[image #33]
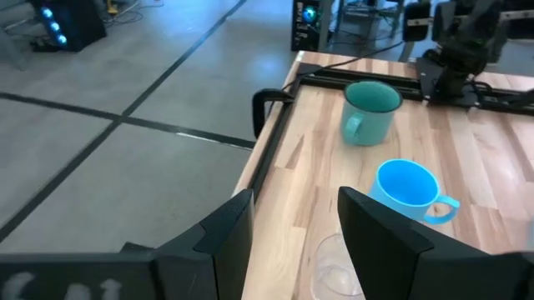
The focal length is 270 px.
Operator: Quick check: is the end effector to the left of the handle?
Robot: Yes.
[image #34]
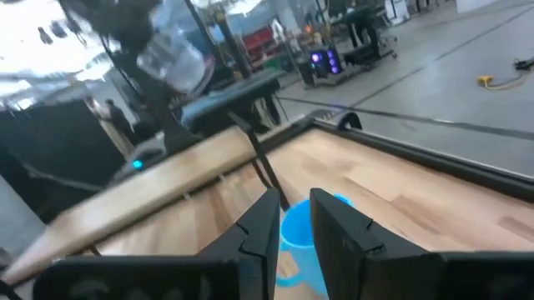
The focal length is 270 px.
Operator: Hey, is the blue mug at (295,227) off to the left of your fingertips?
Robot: No.
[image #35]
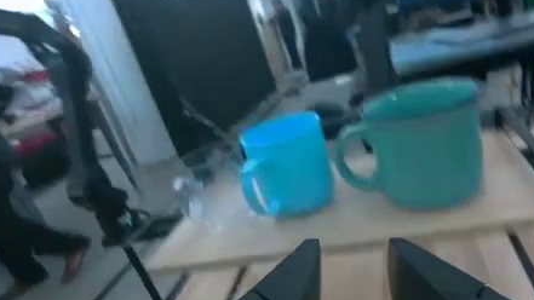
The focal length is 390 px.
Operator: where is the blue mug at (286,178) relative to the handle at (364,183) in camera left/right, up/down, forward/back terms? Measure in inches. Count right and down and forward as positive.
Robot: [-3.2, -0.2, -0.8]
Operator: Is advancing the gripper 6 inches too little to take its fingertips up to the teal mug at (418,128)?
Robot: Yes.
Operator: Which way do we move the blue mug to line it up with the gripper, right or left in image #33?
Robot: left
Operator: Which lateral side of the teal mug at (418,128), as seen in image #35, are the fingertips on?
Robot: left
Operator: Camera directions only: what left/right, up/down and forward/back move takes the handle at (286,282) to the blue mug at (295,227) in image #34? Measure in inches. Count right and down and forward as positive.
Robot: [0.4, -3.0, -0.8]
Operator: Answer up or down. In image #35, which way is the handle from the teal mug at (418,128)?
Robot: down
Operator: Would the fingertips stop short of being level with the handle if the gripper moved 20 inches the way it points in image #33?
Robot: No.
